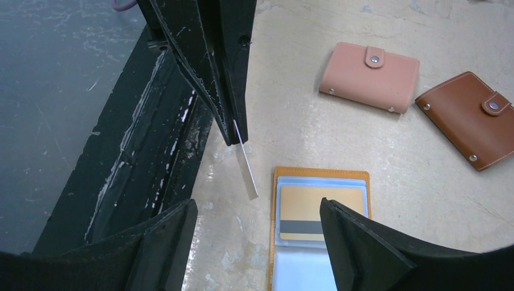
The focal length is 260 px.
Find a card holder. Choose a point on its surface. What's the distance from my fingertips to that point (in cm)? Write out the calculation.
Where the fingertips would meet: pixel (257, 213), depth ≈ 14.6 cm
Card holder: pixel (470, 111), depth ≈ 29.3 cm
Ahead = object depth − fingertip depth = 29.3 − 14.6 = 14.7 cm
Right of the fingertips ≈ 23.7 cm
Down from the fingertips ≈ -7.7 cm
Straight-line distance = √(ahead² + right² + down²) = √(14.7² + 23.7² + (-7.7)²) = 28.9 cm
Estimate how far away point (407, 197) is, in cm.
28.0
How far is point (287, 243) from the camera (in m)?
0.263
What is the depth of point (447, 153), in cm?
29.6
